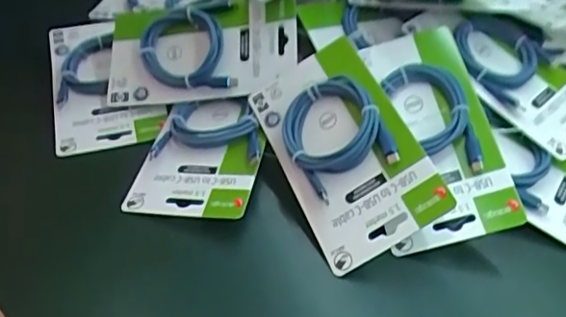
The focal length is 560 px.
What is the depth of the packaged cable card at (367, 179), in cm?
42.7
